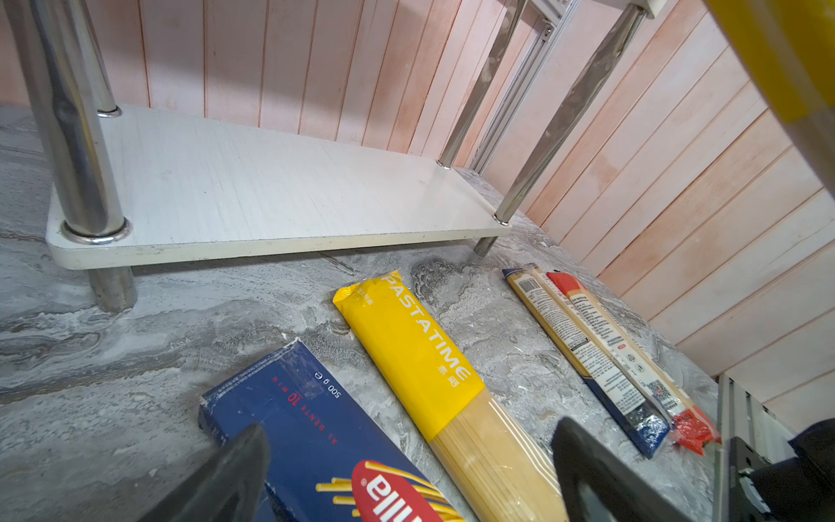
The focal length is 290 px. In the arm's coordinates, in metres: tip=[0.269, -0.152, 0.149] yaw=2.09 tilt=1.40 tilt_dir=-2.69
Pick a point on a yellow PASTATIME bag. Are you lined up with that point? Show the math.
Yellow PASTATIME bag: pixel (424, 366)
Spot straight below the gripper: below the image
Offset right in the image ≈ 0.060 m
Offset up in the image ≈ 0.114 m
Image right, in the arm's axes = (cos(yaw), sin(yaw)) = (cos(2.09), sin(2.09)) = (-0.496, 0.868)
Image up, in the arm's axes = (-sin(yaw), cos(yaw)) = (-0.868, -0.496)
Move = offset right * image right + offset up * image up = 0.060 * (-0.496, 0.868) + 0.114 * (-0.868, -0.496) = (-0.129, -0.004) m
Goal = tip + move = (0.269, -0.152) + (-0.129, -0.004) = (0.140, -0.156) m
Length of the move = sqrt((-0.129)^2 + (-0.004)^2) = 0.129 m
Lined up (within 0.02 m)? 0.129 >= 0.02, so no
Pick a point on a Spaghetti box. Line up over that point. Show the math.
Spaghetti box: pixel (340, 473)
Spot straight below the gripper: below the image
Offset right in the image ≈ -0.002 m
Offset up in the image ≈ 0.024 m
Image right, in the arm's axes = (cos(yaw), sin(yaw)) = (cos(2.09), sin(2.09)) = (-0.496, 0.868)
Image up, in the arm's axes = (-sin(yaw), cos(yaw)) = (-0.868, -0.496)
Move = offset right * image right + offset up * image up = -0.002 * (-0.496, 0.868) + 0.024 * (-0.868, -0.496) = (-0.020, -0.014) m
Goal = tip + move = (0.269, -0.152) + (-0.020, -0.014) = (0.249, -0.166) m
Length of the move = sqrt((-0.020)^2 + (-0.014)^2) = 0.024 m
Already lined up (within 0.02 m)? 0.024 >= 0.02, so no
